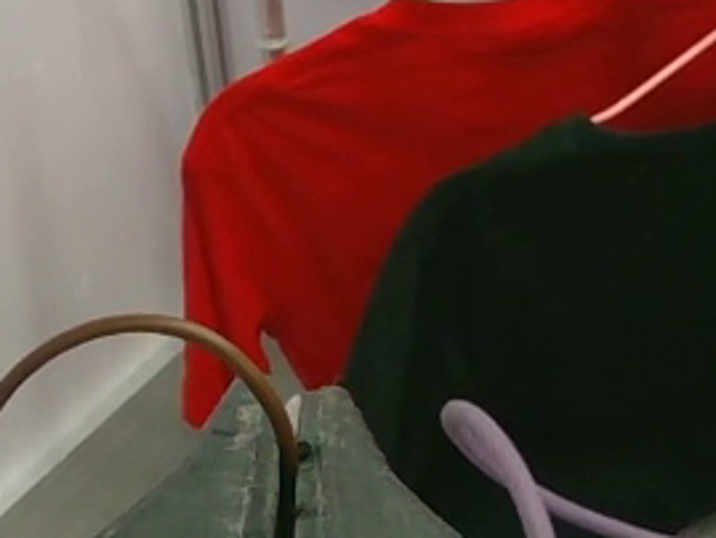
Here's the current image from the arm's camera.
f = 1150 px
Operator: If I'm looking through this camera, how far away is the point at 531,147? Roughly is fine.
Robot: 0.65 m.
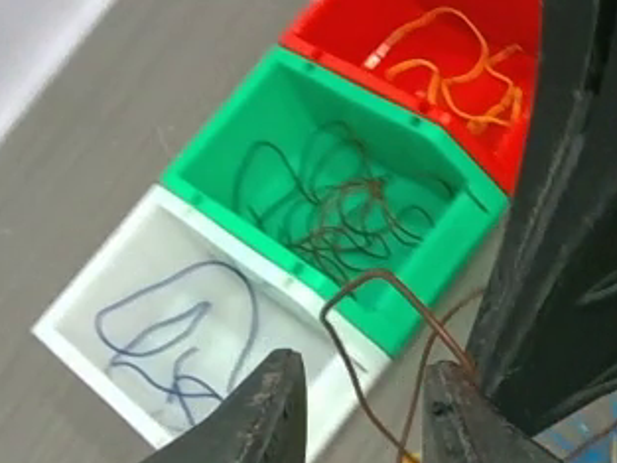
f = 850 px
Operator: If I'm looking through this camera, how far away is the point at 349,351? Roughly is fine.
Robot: 0.49 m.
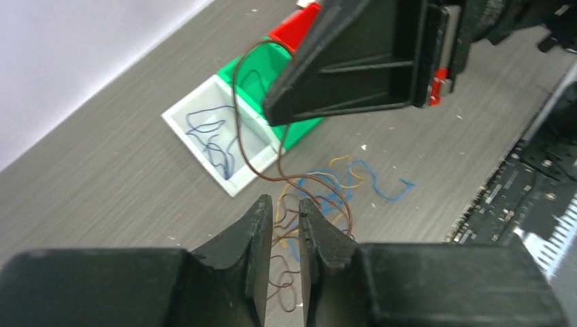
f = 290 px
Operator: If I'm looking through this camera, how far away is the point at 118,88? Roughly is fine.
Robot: 0.63 m.
